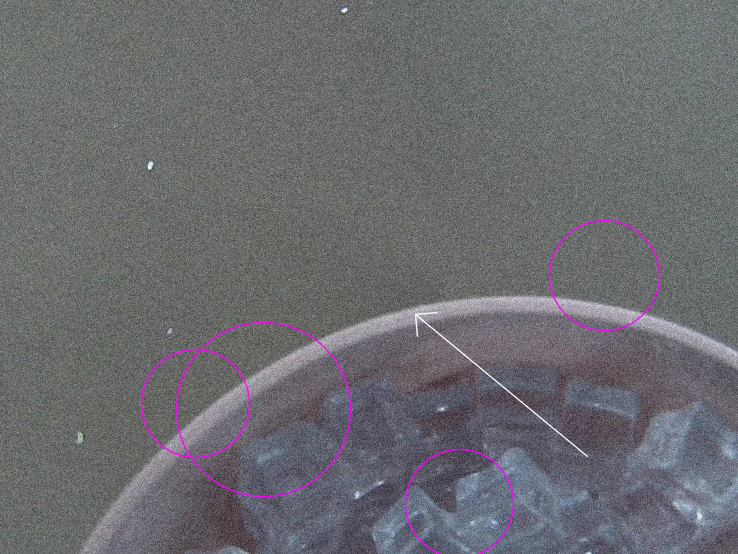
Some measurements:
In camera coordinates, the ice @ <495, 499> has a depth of 6.6 inches.
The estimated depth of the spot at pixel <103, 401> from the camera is 8.4 inches.
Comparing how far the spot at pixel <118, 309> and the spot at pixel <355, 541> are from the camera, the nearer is the spot at pixel <355, 541>.
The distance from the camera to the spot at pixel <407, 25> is 9.4 inches.
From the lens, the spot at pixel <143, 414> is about 8.4 inches away.
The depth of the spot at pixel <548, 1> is 9.5 inches.
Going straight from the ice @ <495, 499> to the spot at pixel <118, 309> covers 5.6 inches.
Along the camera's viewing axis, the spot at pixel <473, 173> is 9.1 inches out.
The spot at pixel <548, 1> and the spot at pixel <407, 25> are 2.3 inches apart.
